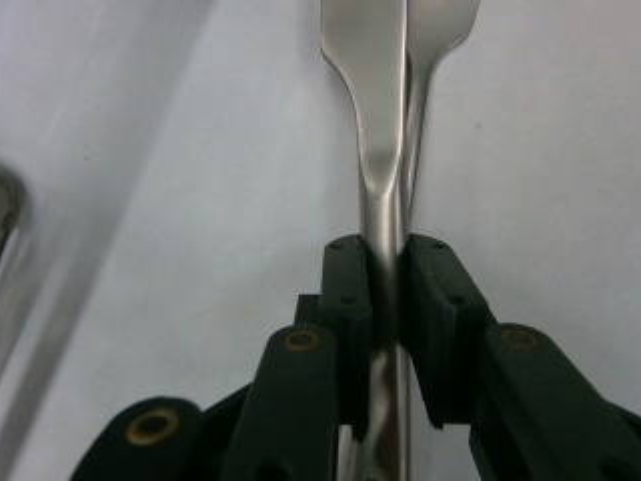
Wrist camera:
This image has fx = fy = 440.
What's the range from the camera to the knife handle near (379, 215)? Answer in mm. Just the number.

94

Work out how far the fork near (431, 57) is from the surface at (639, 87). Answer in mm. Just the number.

56

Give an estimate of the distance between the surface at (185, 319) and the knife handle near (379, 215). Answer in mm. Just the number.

59

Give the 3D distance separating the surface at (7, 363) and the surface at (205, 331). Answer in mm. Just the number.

55

